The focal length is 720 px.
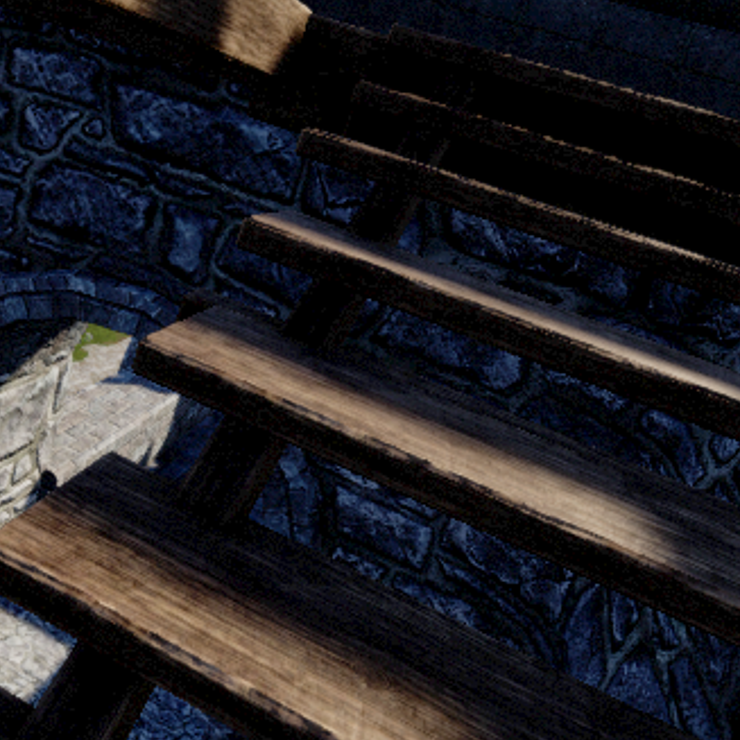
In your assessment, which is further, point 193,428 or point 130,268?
point 193,428

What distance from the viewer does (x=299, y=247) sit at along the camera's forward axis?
1.37 m

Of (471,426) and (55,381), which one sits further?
(55,381)

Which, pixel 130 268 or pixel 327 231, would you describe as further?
pixel 130 268

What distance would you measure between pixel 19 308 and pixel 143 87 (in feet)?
5.58

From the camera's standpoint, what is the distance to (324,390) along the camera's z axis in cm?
119

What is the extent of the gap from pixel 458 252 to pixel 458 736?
3.41m

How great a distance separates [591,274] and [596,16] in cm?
213

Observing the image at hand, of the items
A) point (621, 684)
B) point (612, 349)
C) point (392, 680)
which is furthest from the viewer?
point (621, 684)

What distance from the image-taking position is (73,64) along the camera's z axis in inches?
164

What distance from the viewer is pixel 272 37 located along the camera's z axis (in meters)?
2.14

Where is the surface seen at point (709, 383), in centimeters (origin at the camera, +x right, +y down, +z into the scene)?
(56, 2, 138)

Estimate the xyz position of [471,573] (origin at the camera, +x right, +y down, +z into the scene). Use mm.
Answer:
(548, 1194, 4590)

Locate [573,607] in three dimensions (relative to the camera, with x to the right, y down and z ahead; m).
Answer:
(1.01, 1.23, 4.17)

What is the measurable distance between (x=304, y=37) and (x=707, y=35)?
3625 millimetres

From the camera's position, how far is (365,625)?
103cm

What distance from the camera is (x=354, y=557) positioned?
15.4 ft

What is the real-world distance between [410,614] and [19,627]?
7494 millimetres

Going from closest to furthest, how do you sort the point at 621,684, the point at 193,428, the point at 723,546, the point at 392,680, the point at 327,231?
1. the point at 392,680
2. the point at 723,546
3. the point at 327,231
4. the point at 621,684
5. the point at 193,428

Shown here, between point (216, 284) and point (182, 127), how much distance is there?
97cm

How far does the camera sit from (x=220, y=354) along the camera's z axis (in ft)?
3.82

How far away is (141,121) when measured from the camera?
4.19 meters

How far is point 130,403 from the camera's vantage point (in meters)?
9.41
